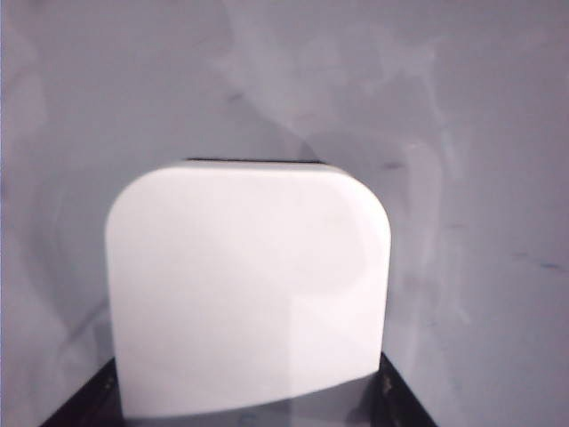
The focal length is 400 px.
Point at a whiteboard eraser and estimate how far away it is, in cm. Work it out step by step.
Pixel: (250, 294)
Edges: (109, 295), (387, 270)
Apparent span = √((387 − 109)² + (295 − 270)²) = 279 px
Real span ≈ 6.2 cm
Distance = focal length × real span / apparent span = 400 × 6.2 / 279 = 8.9 cm
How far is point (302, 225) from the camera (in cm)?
8.9
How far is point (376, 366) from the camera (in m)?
0.10
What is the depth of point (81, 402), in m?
0.08
